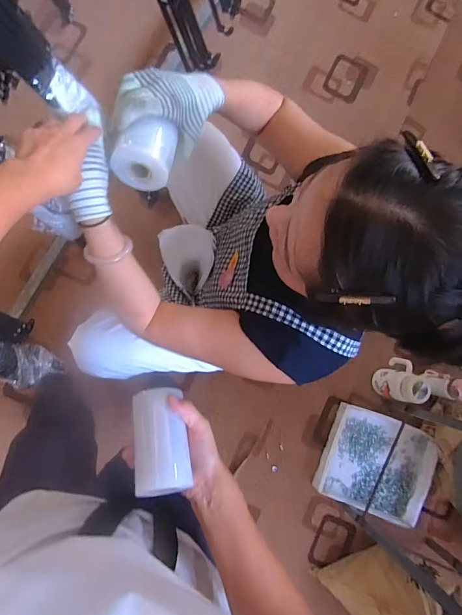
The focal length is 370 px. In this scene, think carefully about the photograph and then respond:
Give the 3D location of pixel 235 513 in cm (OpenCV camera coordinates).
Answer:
(0.4, 21.8, 39.1)

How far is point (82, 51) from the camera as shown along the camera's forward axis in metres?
1.29

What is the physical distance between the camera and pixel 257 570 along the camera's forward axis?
1.228ft

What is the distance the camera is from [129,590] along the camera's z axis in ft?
0.80

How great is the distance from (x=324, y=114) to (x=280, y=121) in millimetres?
854

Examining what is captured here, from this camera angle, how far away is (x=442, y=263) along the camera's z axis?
28.4 centimetres

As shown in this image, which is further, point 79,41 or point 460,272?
point 79,41

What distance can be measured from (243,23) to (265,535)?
185.0 cm

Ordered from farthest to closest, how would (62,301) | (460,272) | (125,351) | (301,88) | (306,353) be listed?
(301,88), (62,301), (125,351), (306,353), (460,272)

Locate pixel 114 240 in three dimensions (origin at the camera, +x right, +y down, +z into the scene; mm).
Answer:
(-172, -98, 543)

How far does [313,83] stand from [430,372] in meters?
1.19

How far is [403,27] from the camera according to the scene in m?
1.51

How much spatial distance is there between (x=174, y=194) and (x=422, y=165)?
0.83 m

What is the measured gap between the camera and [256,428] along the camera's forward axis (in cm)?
129.8

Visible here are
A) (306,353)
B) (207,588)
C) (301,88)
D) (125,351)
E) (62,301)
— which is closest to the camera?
(207,588)

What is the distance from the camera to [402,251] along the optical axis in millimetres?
284

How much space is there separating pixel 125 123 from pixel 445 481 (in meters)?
1.41

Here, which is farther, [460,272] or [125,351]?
[125,351]

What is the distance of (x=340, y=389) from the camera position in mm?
1361

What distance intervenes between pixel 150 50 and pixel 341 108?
0.75 meters

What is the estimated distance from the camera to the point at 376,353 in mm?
1357

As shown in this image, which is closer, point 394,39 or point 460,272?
point 460,272

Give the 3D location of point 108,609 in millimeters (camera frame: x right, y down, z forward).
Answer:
(-72, 179, 219)
